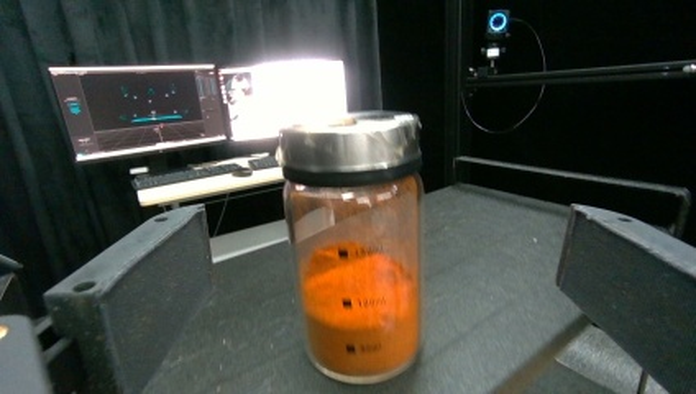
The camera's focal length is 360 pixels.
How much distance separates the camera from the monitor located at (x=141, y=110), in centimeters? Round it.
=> 157 cm
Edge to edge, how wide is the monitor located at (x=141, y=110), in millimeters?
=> 373 mm
